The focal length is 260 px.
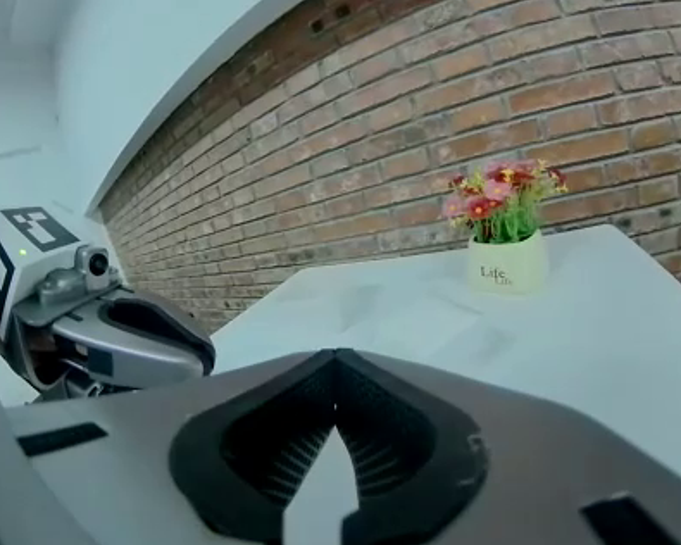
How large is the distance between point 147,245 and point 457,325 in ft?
5.678

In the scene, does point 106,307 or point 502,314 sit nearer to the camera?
point 106,307

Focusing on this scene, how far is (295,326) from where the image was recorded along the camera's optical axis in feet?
1.596

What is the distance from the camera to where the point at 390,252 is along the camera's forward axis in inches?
26.18

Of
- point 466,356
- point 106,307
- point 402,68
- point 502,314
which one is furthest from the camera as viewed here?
point 402,68

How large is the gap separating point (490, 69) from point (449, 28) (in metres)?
0.125

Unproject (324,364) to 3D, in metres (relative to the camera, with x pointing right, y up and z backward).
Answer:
(-0.006, -0.035, -0.097)

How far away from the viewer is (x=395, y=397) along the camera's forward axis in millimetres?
71

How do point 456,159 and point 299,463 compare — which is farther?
point 456,159

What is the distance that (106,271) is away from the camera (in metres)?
0.167

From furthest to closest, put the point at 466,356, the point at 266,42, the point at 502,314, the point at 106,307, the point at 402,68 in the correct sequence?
the point at 266,42, the point at 402,68, the point at 502,314, the point at 466,356, the point at 106,307

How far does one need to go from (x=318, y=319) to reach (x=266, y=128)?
56.7 centimetres

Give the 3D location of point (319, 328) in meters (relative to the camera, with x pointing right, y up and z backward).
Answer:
(-0.035, -0.097, -0.451)

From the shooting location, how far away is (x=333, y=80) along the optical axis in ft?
1.734

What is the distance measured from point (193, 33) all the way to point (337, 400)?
0.891 metres

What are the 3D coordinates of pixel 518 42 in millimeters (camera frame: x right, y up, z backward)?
(355, 434, -330)

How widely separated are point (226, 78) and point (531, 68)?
841 millimetres

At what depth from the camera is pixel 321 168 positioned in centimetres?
65.0

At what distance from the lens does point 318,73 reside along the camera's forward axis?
0.535 m

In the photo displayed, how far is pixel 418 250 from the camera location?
0.629 meters

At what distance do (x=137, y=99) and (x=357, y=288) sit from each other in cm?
106.3

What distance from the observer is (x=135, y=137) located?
0.819 meters
